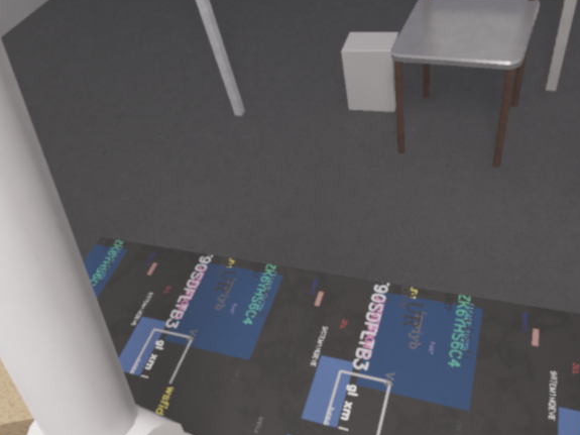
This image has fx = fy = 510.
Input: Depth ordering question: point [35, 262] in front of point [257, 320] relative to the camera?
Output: Yes.
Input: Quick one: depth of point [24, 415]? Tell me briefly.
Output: Point [24, 415] is at a depth of 56.6 centimeters.
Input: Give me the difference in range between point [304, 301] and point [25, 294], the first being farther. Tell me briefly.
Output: In this image, point [304, 301] is behind point [25, 294] by roughly 35.9 centimeters.
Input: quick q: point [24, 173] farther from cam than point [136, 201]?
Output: No.
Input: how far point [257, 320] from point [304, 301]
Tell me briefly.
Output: The straight-line distance between point [257, 320] and point [304, 301] is 6.3 centimeters.
